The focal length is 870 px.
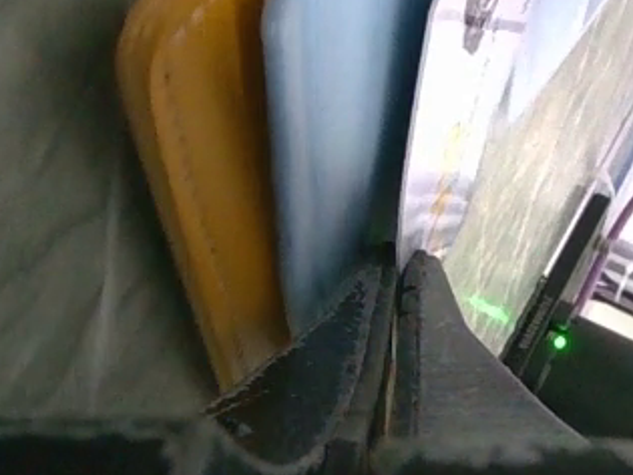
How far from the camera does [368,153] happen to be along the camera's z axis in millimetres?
118

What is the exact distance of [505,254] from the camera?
0.304 meters

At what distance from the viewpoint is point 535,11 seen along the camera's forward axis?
0.155 meters

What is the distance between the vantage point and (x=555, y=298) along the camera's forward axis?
17.00 inches

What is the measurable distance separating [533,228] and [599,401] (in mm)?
120

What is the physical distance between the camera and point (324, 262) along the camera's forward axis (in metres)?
0.121

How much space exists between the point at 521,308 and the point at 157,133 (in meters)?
0.335

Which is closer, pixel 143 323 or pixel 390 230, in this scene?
pixel 143 323

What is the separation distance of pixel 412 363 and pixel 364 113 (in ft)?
0.112

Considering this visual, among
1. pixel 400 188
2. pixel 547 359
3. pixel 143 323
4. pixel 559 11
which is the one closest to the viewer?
pixel 143 323

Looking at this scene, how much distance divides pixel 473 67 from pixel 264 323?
5.0cm

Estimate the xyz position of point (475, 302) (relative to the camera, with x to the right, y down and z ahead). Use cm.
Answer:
(5.4, 2.2, 28.8)

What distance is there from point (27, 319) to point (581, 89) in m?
0.257

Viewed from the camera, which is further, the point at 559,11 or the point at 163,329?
the point at 559,11

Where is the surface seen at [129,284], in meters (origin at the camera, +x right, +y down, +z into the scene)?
(-0.020, 0.005, 0.101)

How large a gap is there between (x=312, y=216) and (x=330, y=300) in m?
0.024

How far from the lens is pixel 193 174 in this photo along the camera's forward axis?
89mm

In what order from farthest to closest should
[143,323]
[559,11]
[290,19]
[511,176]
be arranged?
[511,176] > [559,11] > [143,323] > [290,19]

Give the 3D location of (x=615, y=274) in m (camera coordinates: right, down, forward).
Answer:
(0.274, 0.035, 0.768)

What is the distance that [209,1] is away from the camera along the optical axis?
0.078 meters

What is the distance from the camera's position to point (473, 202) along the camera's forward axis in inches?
9.03

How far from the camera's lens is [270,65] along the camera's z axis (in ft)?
0.285

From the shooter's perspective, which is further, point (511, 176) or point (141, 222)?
point (511, 176)
